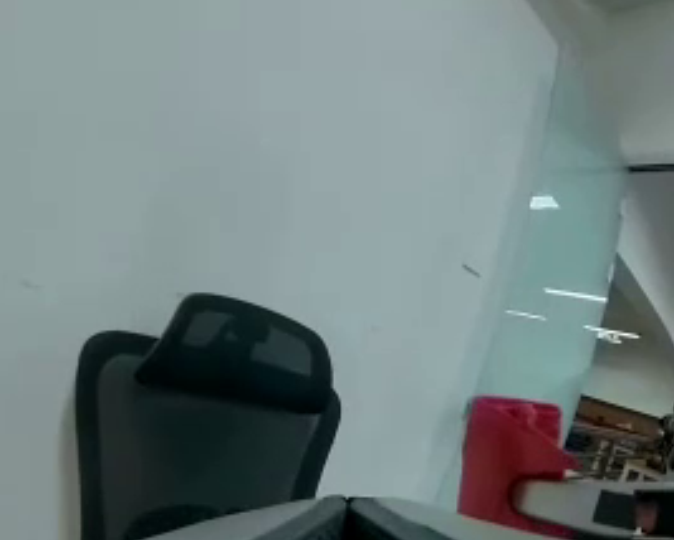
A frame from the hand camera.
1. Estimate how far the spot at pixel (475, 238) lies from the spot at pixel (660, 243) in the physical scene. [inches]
96 inches
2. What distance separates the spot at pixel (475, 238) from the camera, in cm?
117 centimetres
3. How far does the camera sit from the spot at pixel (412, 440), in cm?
106 centimetres
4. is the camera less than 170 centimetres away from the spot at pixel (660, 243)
no
